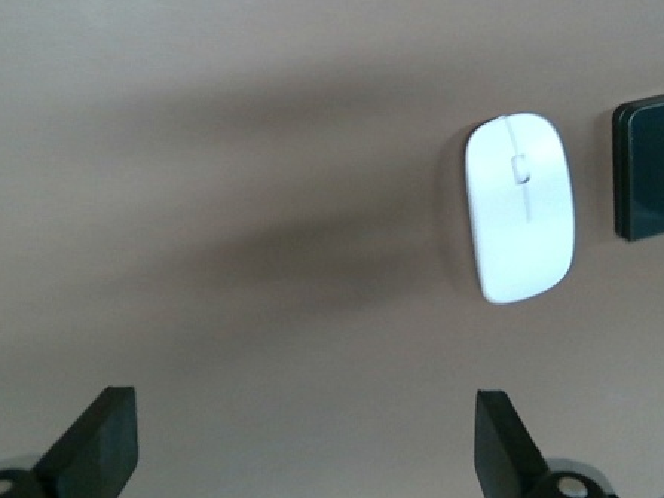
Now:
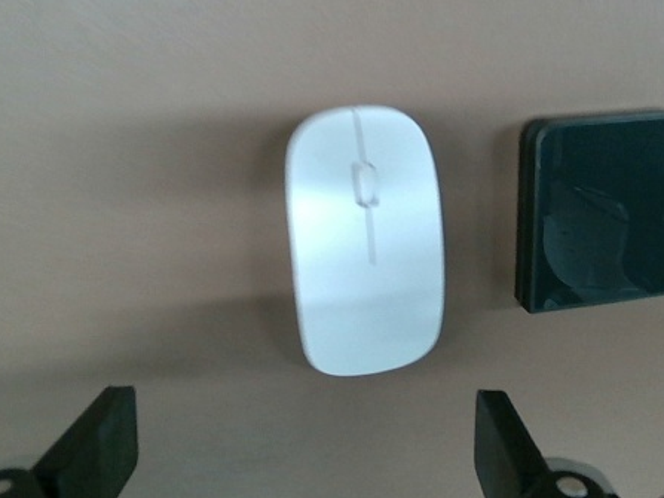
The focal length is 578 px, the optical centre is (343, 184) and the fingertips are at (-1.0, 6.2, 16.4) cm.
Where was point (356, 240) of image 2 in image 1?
[517, 207]
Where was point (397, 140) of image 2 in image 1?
[536, 135]
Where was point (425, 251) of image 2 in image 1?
[562, 209]
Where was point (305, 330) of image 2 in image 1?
[483, 272]
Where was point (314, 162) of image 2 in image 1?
[485, 158]
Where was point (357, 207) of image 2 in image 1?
[516, 185]
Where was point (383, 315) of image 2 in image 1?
[536, 255]
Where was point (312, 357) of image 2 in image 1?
[487, 290]
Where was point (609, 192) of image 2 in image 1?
out of view
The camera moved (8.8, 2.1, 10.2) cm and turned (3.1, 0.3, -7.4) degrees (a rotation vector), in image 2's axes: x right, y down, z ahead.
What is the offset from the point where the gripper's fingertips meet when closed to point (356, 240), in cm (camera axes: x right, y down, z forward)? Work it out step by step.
In image 1: (517, 207)
Lens distortion: small
With the camera's turn undone = (517, 207) rotated by (-3.1, -0.3, 7.4) degrees = (508, 260)
Disparity in x = 508 - 356 = 152 px
Pixels from centre = 508 - 343 = 165 px
Depth = (focal length * move right - pixels from centre * move ahead) / disparity = (578 * 8.8 - 165 * 10.2) / 152 = (5086.4 - 1683) / 152 = 3403.4 / 152 = 22.4 cm
Right of the camera = (x - centre x) * depth / focal length = (356 - 343) * 22.4 / 578 = 0.5 cm
Down from the camera = (y - centre y) * depth / focal length = (240 - 184) * 22.4 / 578 = 2.2 cm
Offset = (right, down, depth) - fingertips = (0.5, 2.2, 22.4) - (-1.0, 6.2, 16.4) = (1.5, -4.0, 6.0) cm
If I closed now, would that point be between the fingertips? no
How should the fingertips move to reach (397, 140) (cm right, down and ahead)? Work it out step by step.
In image 1: (536, 135)
Lens distortion: small
With the camera's turn undone = (536, 135) rotated by (-3.1, -0.3, 7.4) degrees = (535, 191)
Disparity in x = 535 - 397 = 138 px
Pixels from centre = 535 - 343 = 192 px
Depth = (focal length * move right - pixels from centre * move ahead) / disparity = (578 * 8.8 - 192 * 10.2) / 138 = (5086.4 - 1958.4) / 138 = 3128 / 138 = 22.7 cm
Right of the camera = (x - centre x) * depth / focal length = (397 - 343) * 22.7 / 578 = 2.1 cm
Down from the camera = (y - centre y) * depth / focal length = (140 - 184) * 22.7 / 578 = -1.7 cm
Offset = (right, down, depth) - fingertips = (2.1, -1.7, 22.7) - (-1.0, 6.2, 16.4) = (3.1, -7.9, 6.3) cm
If I closed now, would that point be between the fingertips? no
